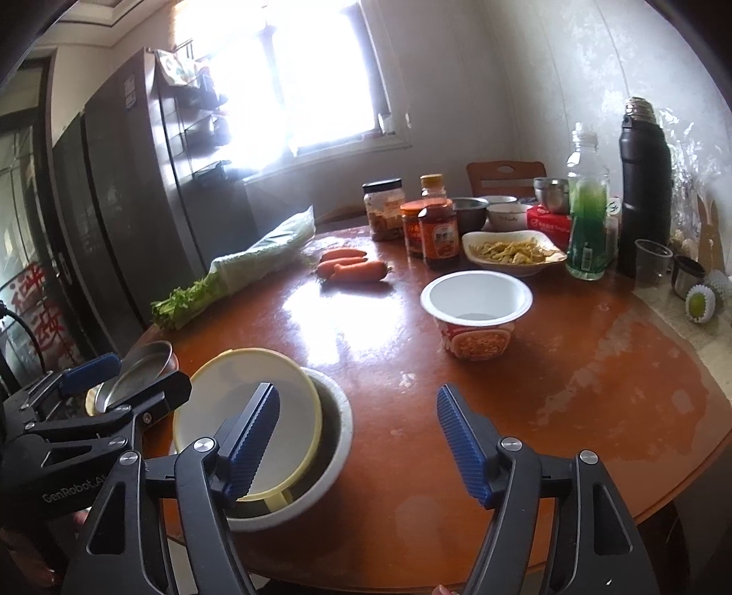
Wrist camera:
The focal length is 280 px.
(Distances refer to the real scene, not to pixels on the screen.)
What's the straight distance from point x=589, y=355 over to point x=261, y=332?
roughly 40.8 cm

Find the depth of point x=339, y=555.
roughly 12.6 cm

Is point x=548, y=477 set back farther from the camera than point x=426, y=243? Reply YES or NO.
NO

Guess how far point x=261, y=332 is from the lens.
roughly 38.4 cm

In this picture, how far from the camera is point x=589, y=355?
roughly 21.3 cm

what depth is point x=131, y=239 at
roughly 85.7 cm

